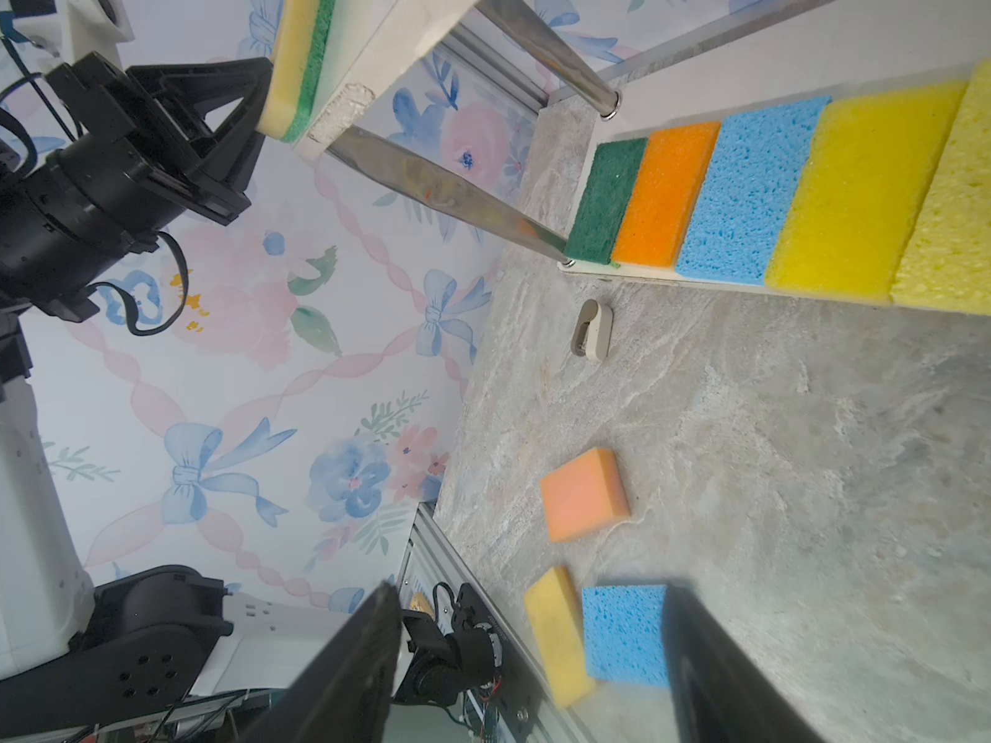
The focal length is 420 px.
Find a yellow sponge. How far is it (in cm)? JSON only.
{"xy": [881, 135], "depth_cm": 24.8}
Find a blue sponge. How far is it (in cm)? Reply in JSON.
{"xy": [761, 153], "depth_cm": 30.7}
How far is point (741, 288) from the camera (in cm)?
32.6
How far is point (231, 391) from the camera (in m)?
0.585
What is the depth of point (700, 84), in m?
0.378
